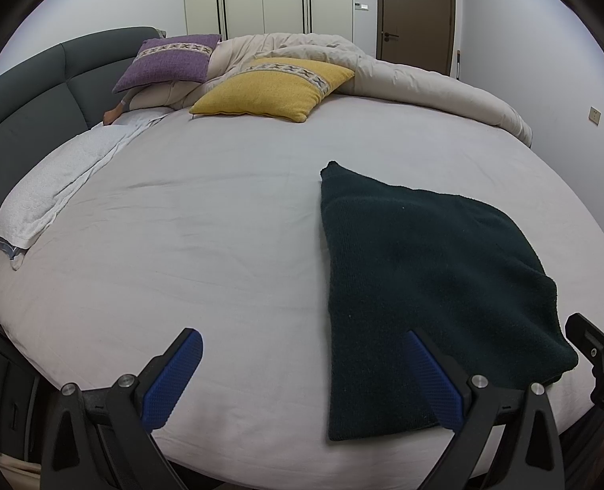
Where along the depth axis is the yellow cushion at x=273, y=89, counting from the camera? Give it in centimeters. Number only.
54.5
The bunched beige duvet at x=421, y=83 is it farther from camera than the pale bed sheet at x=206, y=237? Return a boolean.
true
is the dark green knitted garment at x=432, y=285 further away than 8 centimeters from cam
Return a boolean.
true
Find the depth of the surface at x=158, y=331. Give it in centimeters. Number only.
18.3
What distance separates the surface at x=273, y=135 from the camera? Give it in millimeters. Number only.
477
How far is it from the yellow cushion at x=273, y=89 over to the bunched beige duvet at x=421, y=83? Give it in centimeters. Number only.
50.8
